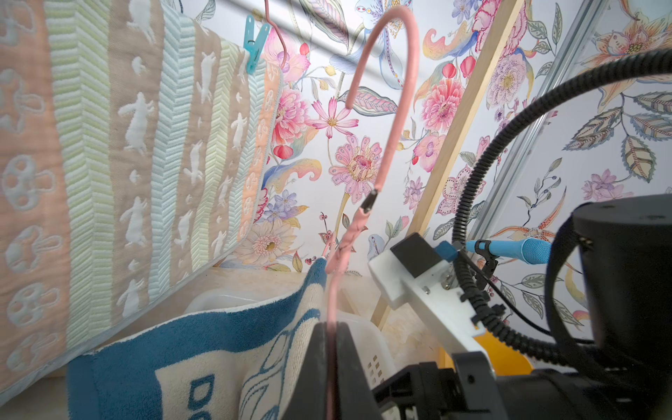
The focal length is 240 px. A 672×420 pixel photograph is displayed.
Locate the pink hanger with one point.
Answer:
(399, 125)

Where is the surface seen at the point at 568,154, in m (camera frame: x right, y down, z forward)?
(0.619, -0.123, 0.617)

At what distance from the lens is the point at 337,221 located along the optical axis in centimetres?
59.1

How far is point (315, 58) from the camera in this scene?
44.8 centimetres

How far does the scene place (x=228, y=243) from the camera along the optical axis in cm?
36.3

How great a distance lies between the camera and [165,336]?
0.734ft

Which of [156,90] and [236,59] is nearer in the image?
[156,90]

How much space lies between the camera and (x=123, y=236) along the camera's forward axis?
0.196 meters

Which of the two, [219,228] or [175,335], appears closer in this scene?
[175,335]

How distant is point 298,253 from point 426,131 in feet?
1.413

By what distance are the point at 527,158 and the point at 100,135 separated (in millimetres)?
916

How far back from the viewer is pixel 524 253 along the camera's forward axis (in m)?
0.464

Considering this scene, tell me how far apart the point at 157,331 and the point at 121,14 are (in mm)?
240

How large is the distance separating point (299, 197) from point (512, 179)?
0.655 metres

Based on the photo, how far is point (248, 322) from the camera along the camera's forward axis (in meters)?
0.247

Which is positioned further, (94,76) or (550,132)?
(550,132)

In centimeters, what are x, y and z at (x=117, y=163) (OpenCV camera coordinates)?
(-16.1, -2.9, 17.5)

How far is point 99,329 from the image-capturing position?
202 millimetres
